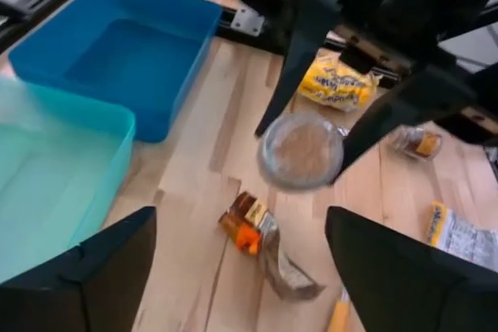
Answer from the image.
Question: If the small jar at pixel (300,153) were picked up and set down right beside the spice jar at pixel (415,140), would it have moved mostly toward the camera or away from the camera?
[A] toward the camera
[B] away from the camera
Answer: [B] away from the camera

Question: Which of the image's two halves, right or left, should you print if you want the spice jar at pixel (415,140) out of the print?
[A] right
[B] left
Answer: [B] left

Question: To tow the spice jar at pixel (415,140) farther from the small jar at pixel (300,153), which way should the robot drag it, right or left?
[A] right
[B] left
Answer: [A] right

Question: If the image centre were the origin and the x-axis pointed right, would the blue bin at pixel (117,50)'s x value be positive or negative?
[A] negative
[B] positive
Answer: [A] negative

